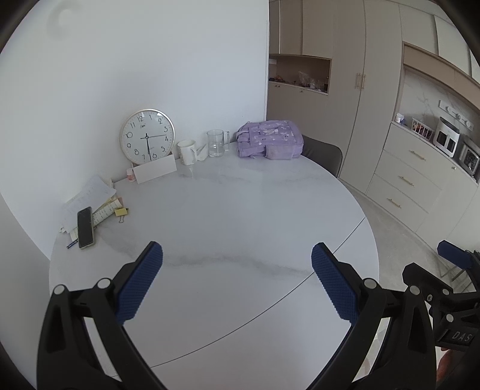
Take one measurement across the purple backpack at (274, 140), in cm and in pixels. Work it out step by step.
Actual size ≈ 34.1 cm
Opposite edges: (236, 140), (303, 140)
Apparent size = 303 − 236 = 67 px
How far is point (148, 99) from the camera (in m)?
0.655
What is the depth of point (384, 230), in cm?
140.7
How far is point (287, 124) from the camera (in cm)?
95.7
